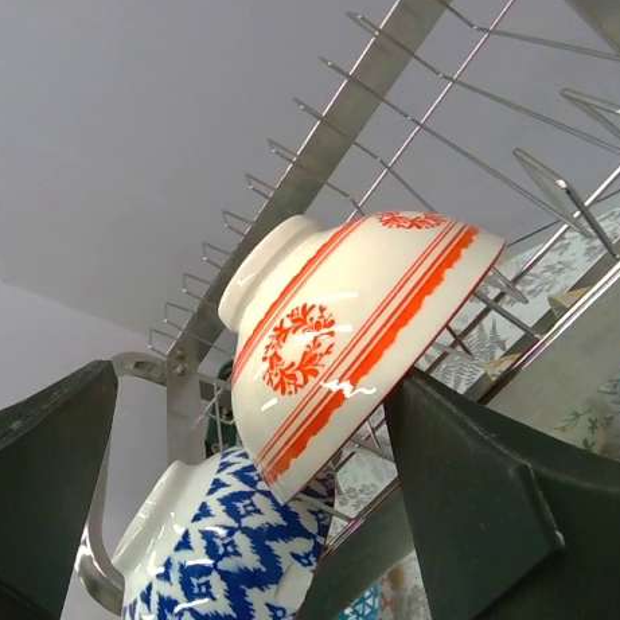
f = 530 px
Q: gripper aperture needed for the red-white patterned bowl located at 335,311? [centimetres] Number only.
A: 7.9
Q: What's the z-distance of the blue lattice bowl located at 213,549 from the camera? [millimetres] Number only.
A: 180
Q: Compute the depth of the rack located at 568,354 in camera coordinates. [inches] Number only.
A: 5.5
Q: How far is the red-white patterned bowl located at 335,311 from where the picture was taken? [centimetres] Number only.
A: 13.8
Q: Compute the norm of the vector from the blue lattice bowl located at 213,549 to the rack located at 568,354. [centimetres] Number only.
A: 12.7
